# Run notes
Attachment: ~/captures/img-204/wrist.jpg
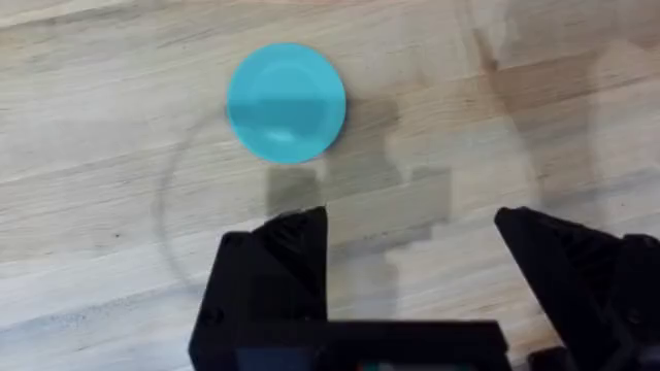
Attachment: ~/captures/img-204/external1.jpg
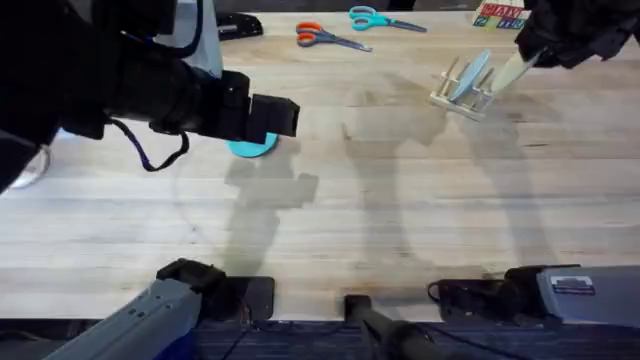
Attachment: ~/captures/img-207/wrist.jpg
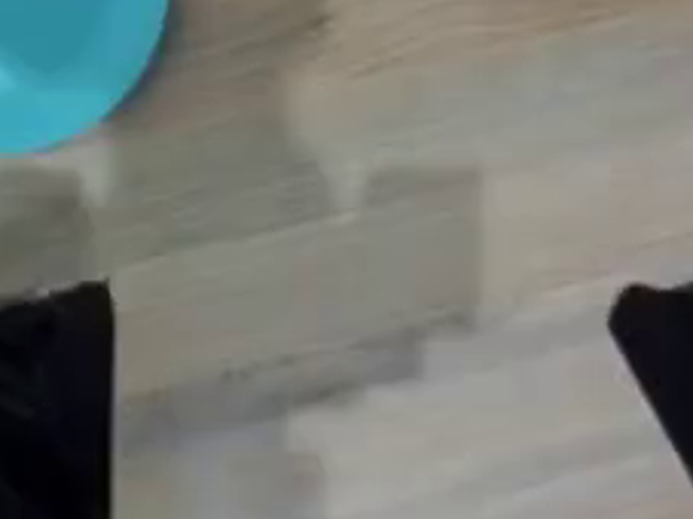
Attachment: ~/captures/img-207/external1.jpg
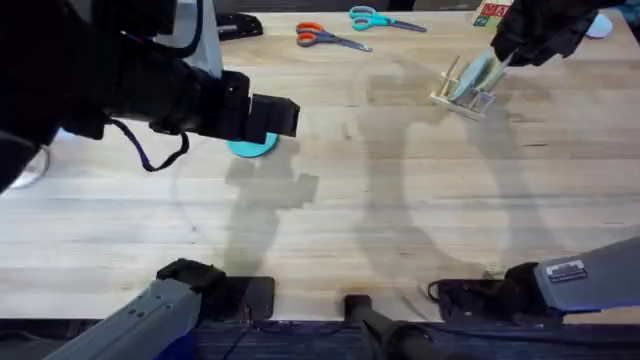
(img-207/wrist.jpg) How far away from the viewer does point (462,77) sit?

Estimated at 16.0 inches.

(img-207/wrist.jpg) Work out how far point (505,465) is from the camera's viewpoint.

I'd estimate 17.1 inches.

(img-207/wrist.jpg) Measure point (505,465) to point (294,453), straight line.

About 3.1 inches, straight-line.

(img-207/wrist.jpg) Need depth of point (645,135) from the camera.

The depth is 16.9 inches.

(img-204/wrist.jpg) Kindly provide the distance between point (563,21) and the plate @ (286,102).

roughly 11.7 inches

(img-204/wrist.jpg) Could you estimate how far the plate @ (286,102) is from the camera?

Depth: 14.6 inches.

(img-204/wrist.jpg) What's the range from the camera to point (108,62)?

Estimated at 14.1 inches.

